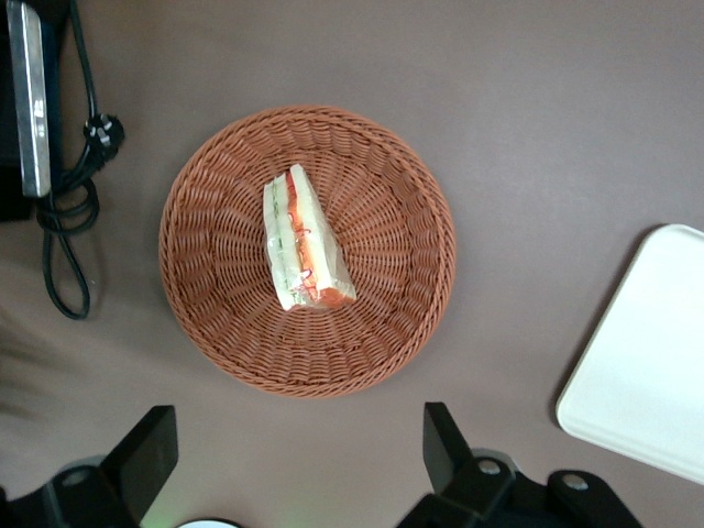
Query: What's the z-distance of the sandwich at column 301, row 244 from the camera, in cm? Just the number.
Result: 36.9
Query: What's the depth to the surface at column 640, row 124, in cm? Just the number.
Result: 43.9
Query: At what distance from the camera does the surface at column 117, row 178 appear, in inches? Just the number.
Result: 18.2
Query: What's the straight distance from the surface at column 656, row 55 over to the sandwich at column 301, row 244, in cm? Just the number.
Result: 40.2
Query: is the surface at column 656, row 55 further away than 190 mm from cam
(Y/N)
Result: Y
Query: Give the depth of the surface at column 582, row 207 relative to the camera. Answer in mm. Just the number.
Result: 458
